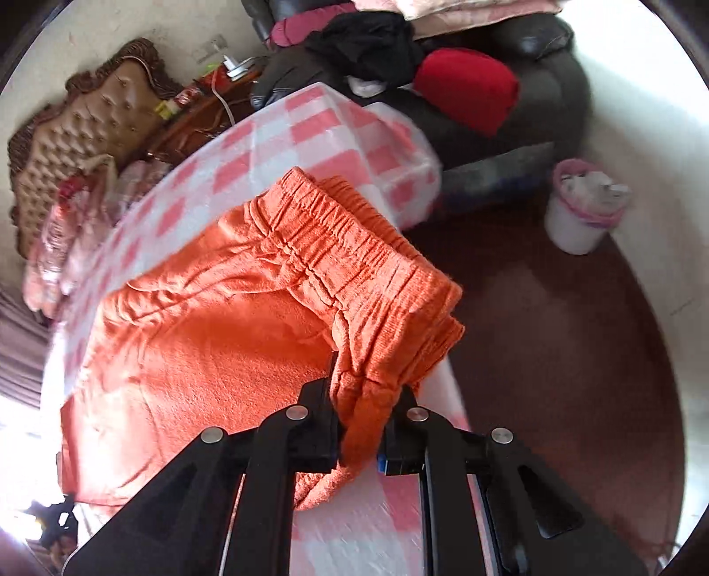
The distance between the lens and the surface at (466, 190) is 0.652 meters.
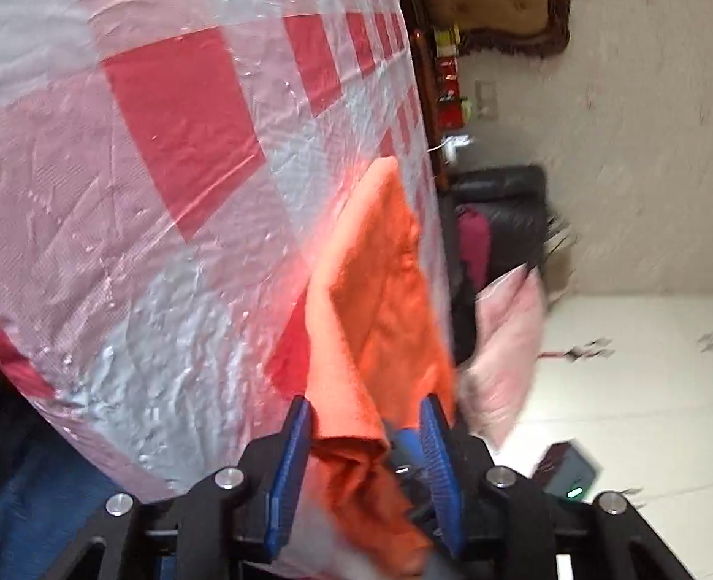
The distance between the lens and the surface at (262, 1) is 0.117 meters.
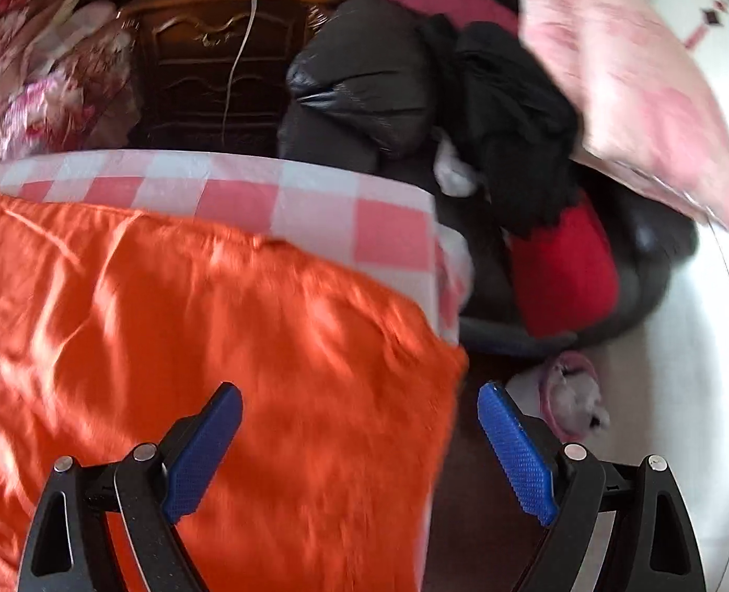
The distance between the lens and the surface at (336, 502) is 0.140 meters.
